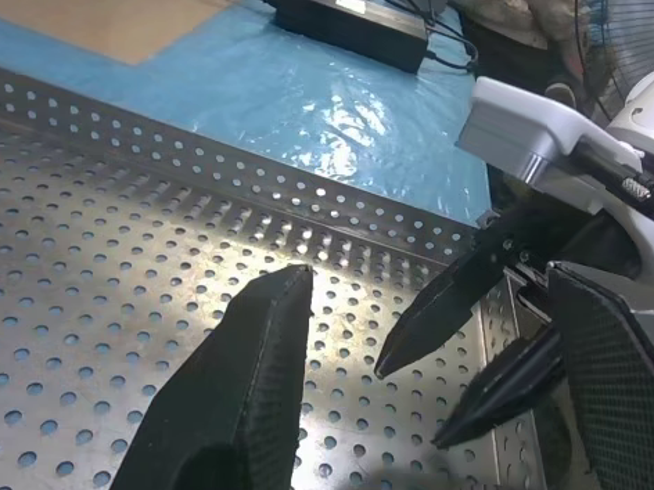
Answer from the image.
Q: What's the range from the camera to the spot at pixel 341,256 (cm)? Answer in JSON.
A: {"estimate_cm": 37.1}
Q: i need the depth for the spot at pixel 503,86
In cm, please. Answer in JSON.
A: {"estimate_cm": 18.6}
Q: The spot at pixel 57,421 vs the spot at pixel 524,176, which is nearer the lens? Answer in JSON.
A: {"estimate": "spot at pixel 524,176"}
